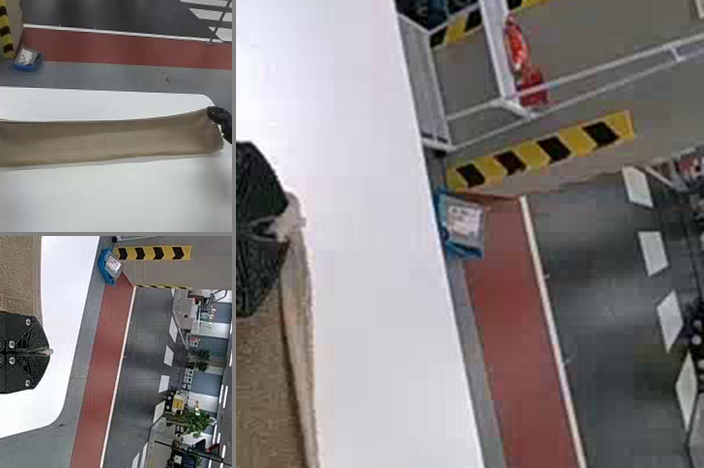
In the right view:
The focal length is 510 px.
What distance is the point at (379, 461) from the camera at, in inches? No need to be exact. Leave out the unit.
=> 14
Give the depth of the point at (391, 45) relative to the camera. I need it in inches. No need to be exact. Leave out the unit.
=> 19
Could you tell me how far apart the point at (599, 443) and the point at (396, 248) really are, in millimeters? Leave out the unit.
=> 3271
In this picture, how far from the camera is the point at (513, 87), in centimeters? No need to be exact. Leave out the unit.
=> 177
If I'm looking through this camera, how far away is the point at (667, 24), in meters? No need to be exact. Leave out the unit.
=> 1.77
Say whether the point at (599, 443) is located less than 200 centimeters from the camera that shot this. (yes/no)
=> No
